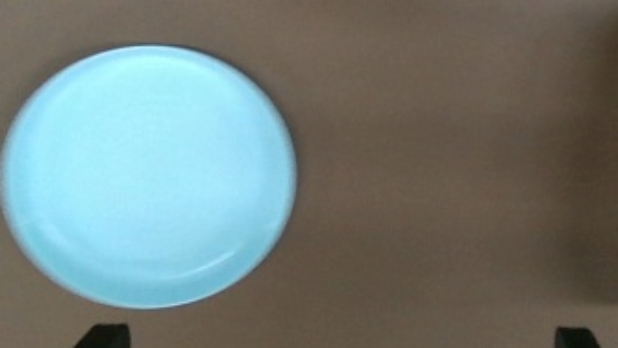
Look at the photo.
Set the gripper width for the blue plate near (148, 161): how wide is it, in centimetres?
That'd be about 19 centimetres.

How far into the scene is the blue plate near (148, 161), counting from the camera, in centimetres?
49 centimetres or so.

